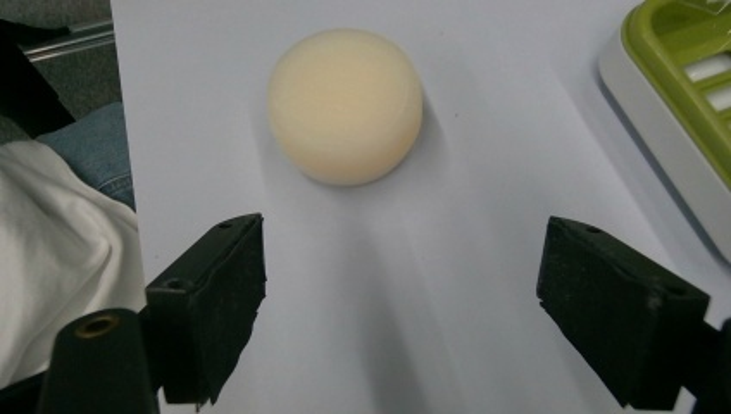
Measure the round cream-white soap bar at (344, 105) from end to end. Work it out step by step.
Actual span ≈ 6.7 cm
Endpoints: (344, 30), (344, 183)
Span in pixels = 183 − 30 = 153 px
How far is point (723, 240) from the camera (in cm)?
14.5
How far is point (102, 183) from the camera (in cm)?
29.2
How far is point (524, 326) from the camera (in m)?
0.150
